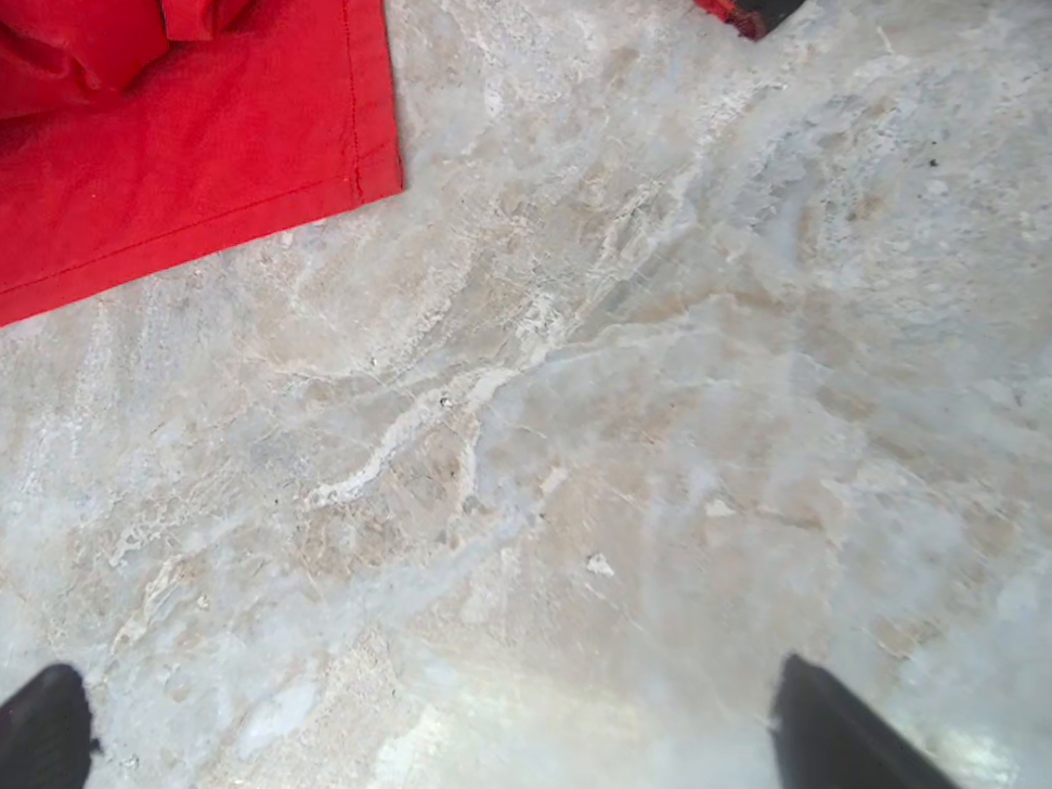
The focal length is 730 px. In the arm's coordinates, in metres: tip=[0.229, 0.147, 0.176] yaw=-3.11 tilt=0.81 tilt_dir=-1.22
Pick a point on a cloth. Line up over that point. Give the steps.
Cloth: at (36, 70)
Spot straight below the gripper: (586, 592)
Gap right in the image ~ -0.206 m
Gap up in the image ~ 0.191 m
Image right, in the arm's axes = (cos(yaw), sin(yaw)) = (cos(-3.11), sin(-3.11)) = (-1.000, -0.032)
Image up, in the arm's axes = (-sin(yaw), cos(yaw)) = (0.032, -1.000)
Move = gap right * image right + gap up * image up = -0.206 * (-1.000, -0.032) + 0.191 * (0.032, -1.000) = (0.212, -0.184) m
Target = tip + move = (0.229, 0.147) + (0.212, -0.184) = (0.441, -0.037) m
Length of the move = sqrt(0.212**2 + (-0.184)**2) = 0.281 m
Lined up before moving (within 0.02 m)? 0.281 >= 0.02, so no
